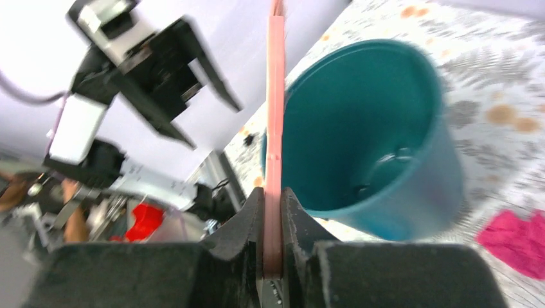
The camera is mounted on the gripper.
### Is the surface at (229,202) more in the foreground than the surface at (495,117)? Return JSON.
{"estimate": false}

### Is the surface at (384,256) more in the foreground than the surface at (223,25)? Return JSON.
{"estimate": true}

### Is the surface at (521,208) more in the foreground than the surface at (482,116)? Return JSON.
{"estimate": true}

